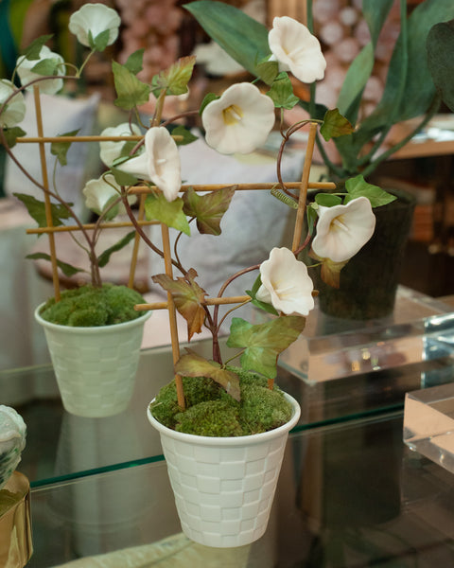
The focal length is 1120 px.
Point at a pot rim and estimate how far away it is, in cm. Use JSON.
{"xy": [228, 438], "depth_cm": 78.4}
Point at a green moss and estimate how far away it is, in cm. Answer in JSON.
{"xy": [222, 407], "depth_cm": 81.7}
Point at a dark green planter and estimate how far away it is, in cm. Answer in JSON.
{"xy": [372, 267], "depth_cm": 118.8}
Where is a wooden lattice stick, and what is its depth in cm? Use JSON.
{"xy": [46, 193], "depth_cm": 102.2}
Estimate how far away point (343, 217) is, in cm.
78.1
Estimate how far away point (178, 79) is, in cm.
84.0
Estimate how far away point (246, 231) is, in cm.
140.5
